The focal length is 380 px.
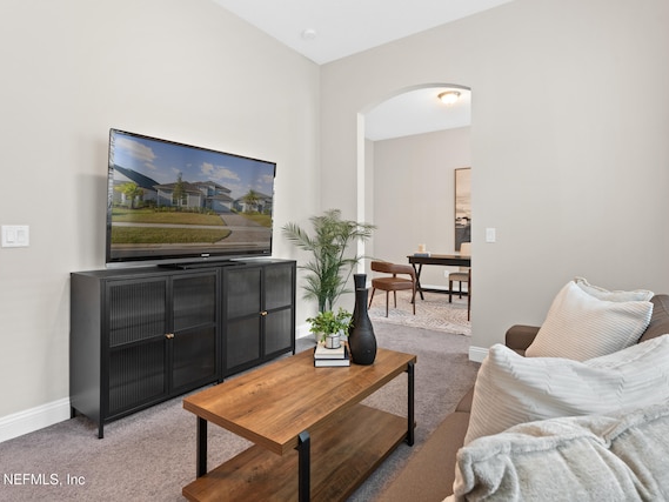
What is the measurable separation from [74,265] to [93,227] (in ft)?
0.86

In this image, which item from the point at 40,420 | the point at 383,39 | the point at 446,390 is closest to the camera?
the point at 40,420

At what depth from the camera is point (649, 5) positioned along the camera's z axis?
8.68ft

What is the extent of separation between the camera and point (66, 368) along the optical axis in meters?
2.34

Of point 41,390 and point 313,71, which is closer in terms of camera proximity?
point 41,390

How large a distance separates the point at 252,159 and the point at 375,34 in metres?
1.72

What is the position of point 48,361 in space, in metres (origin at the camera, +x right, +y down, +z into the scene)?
(-1.69, 0.65, 2.26)

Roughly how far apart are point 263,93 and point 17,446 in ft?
10.4

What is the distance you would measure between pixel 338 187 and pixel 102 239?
241 centimetres

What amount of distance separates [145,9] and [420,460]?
3.22 metres

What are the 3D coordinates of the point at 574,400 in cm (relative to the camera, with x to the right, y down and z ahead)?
(46, 29, 74)

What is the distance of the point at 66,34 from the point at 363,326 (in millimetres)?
2453

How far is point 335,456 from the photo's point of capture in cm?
178

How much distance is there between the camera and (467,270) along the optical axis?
20.8ft

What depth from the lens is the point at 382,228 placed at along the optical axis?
25.0 ft

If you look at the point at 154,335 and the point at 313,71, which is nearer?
the point at 154,335

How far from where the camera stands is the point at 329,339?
2.03 metres

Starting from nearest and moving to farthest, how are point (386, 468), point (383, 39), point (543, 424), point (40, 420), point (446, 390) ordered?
point (543, 424)
point (386, 468)
point (40, 420)
point (446, 390)
point (383, 39)

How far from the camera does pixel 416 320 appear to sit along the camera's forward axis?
4.82m

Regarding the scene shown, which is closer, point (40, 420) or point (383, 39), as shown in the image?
point (40, 420)

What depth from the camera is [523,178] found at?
3103 mm

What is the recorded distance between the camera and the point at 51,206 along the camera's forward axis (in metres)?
2.26

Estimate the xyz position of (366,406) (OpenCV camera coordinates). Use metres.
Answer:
(0.19, 0.95, 2.36)
